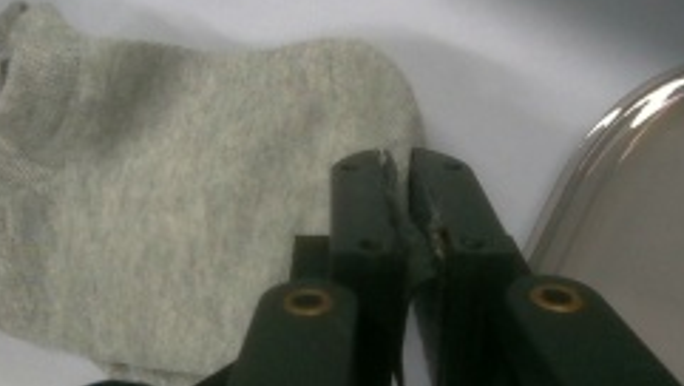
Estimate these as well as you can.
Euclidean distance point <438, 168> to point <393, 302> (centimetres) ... 2.9
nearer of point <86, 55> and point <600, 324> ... point <600, 324>
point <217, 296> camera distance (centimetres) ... 13.8
